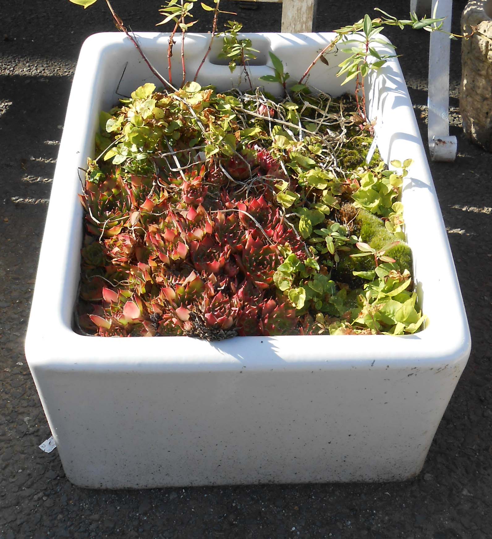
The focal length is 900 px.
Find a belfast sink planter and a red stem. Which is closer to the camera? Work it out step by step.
Belfast sink planter: pixel (242, 375), depth ≈ 96.6 cm
Red stem: pixel (182, 55), depth ≈ 131.6 cm
Comparison: 96.6 < 131.6
Answer: belfast sink planter
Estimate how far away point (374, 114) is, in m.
1.33
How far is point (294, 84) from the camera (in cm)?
140.7
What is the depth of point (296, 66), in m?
1.40
